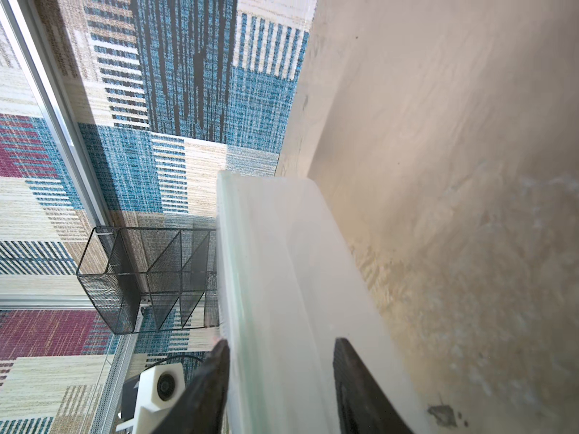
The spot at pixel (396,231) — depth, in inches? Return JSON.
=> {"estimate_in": 5.9}
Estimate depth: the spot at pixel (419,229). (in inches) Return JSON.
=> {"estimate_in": 5.2}
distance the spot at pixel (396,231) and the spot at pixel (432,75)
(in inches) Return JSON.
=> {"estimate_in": 3.2}
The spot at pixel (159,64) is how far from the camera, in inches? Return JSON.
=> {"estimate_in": 15.2}
